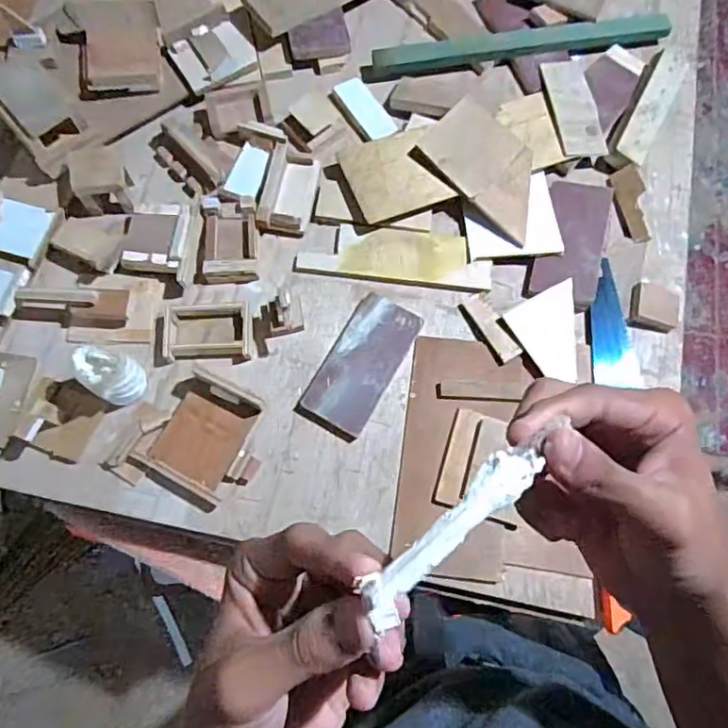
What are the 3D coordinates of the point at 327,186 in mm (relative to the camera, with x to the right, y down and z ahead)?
(-56, -274, 885)

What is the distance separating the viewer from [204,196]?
848mm

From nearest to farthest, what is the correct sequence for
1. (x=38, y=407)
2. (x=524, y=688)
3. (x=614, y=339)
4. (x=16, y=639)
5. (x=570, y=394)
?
(x=570, y=394), (x=524, y=688), (x=38, y=407), (x=614, y=339), (x=16, y=639)

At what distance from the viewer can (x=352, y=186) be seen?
0.859m

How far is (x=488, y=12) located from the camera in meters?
0.993

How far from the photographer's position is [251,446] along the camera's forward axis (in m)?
0.770

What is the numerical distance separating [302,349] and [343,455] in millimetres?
161

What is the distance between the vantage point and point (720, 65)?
1.750m

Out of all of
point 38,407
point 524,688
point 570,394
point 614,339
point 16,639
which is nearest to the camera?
point 570,394

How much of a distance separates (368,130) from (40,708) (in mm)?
1546

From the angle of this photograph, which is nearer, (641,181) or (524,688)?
(524,688)

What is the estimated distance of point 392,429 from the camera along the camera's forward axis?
78.9 cm

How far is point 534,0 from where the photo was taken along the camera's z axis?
3.222 feet

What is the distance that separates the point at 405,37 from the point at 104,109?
0.510 metres

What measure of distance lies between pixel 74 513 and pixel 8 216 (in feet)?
1.449

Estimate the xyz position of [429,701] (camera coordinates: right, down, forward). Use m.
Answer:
(0.042, 0.219, 0.373)

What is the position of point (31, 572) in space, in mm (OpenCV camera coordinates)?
(-843, 530, 1459)

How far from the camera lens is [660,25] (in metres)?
0.979

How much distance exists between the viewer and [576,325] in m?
0.830

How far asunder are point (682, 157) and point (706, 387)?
707 millimetres

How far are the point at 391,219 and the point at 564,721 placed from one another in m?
0.675

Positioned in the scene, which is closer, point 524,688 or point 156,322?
point 524,688

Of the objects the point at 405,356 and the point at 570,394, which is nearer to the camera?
the point at 570,394
